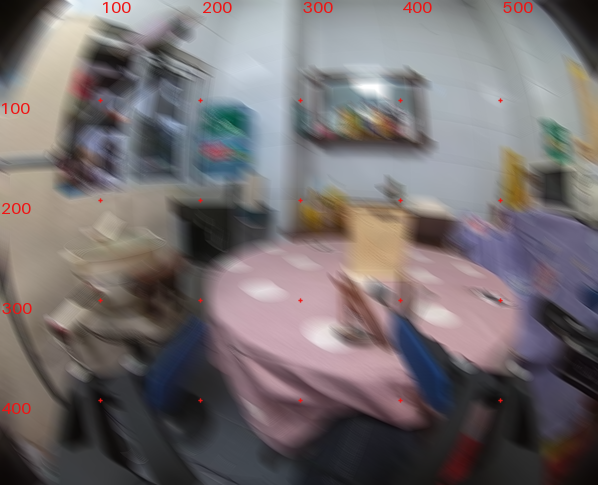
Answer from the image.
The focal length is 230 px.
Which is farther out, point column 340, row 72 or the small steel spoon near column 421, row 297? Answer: point column 340, row 72
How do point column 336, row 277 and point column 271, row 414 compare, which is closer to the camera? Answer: point column 271, row 414
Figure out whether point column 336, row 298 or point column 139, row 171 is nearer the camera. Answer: point column 336, row 298
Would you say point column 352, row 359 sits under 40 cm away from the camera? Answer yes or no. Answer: yes
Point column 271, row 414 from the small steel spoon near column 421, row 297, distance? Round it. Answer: 34 cm
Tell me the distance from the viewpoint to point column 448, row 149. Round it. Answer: 113 cm
